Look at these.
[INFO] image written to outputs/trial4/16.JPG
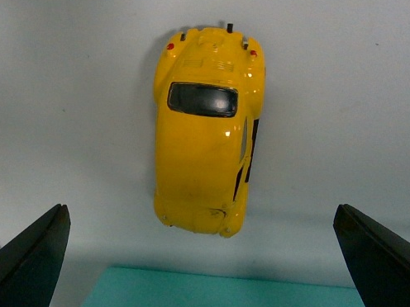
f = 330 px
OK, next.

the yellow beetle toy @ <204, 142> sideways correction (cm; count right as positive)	0.5
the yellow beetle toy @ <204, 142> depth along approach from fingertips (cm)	2.9
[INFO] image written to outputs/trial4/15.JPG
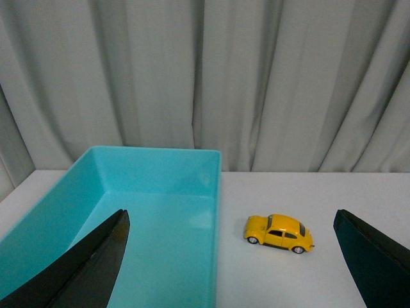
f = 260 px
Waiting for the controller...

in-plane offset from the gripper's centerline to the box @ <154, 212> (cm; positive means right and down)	(-9.9, 24.7)
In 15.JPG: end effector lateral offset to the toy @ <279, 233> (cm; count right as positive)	10.3
